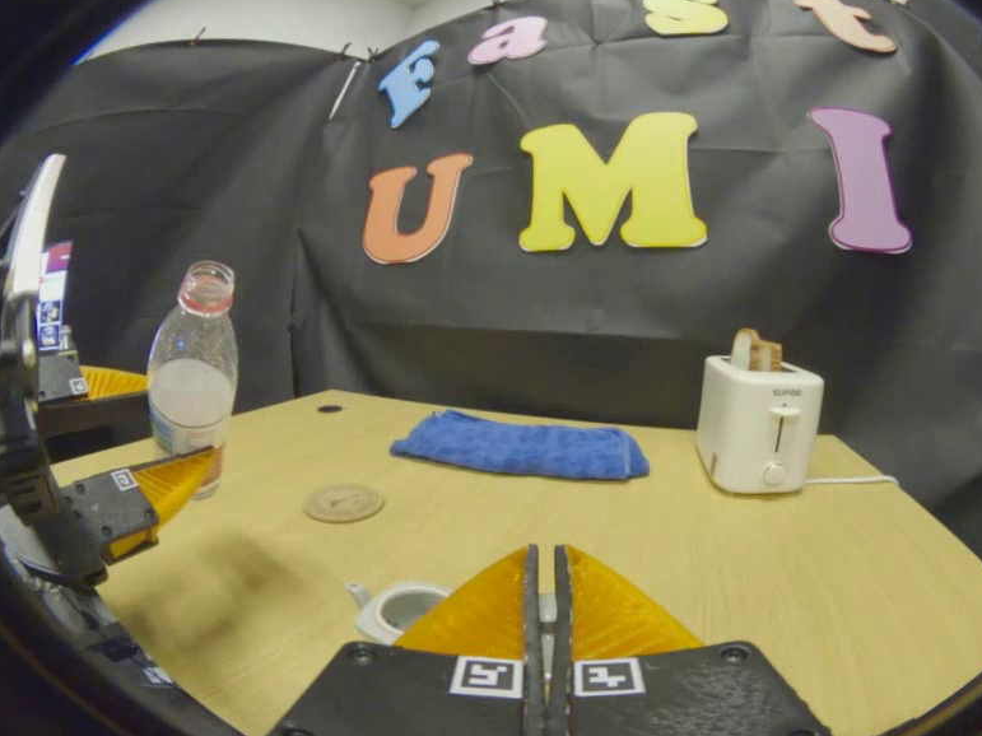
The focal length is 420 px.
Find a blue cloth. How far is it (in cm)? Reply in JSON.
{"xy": [524, 446], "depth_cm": 59.6}
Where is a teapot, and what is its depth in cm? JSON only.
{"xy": [396, 608], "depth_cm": 19.2}
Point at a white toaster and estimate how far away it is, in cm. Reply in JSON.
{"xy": [758, 424], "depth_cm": 43.8}
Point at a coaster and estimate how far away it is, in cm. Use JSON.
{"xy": [343, 502], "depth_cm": 41.8}
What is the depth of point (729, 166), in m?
0.584
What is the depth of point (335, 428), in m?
0.707
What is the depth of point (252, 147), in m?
0.938
